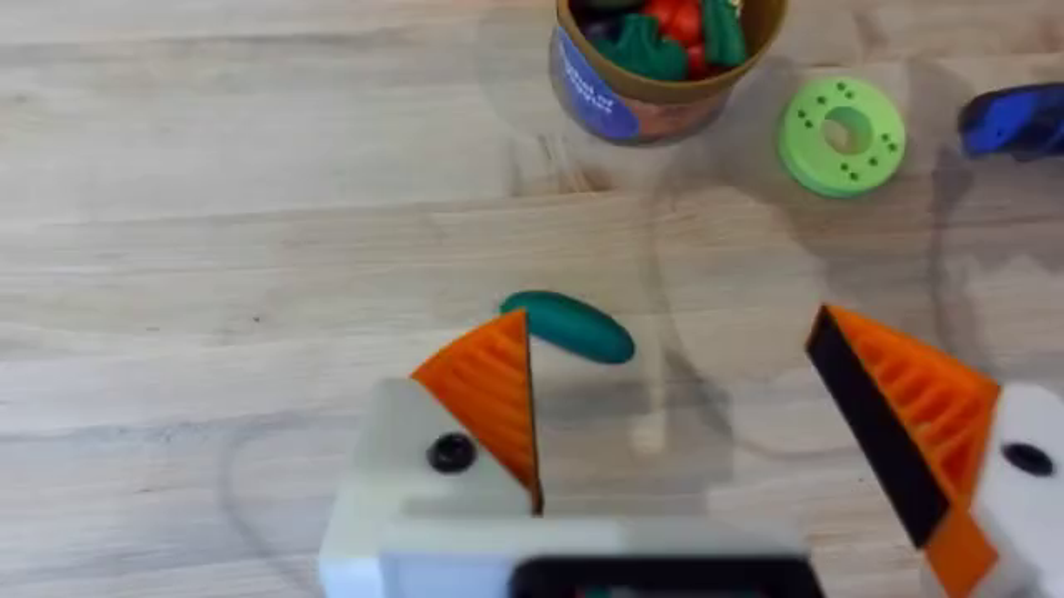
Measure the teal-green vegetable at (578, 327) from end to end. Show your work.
True size ≈ 9.0 cm
Edge pixels: (508, 296), (634, 352)
Apparent size = √((634 − 508)² + (352 − 296)²) = 138 px
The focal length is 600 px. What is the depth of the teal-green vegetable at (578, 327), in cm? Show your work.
Depth = focal length × true size / apparent size = 600 × 9.0 / 138 = 39.1 cm
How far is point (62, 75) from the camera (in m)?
0.433
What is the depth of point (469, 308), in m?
0.414
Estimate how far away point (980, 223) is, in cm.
44.3
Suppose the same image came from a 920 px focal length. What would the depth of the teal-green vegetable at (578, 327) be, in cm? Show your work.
Depth = focal length × true size / apparent size = 920 × 9.0 / 138 = 60.0 cm
